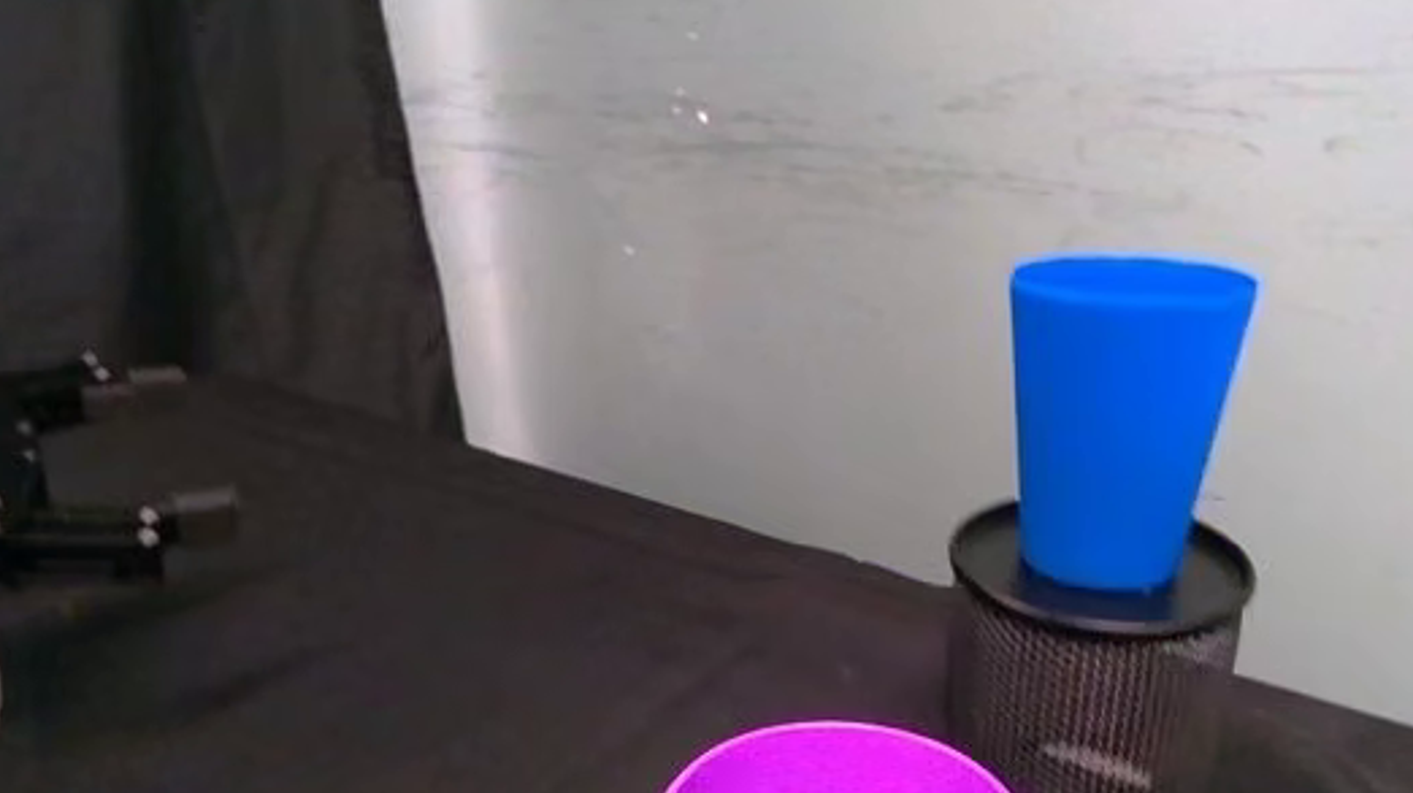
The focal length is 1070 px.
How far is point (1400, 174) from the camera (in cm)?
58.7
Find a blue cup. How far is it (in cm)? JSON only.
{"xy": [1124, 339], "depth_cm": 25.6}
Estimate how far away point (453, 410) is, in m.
1.01
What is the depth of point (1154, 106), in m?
0.65
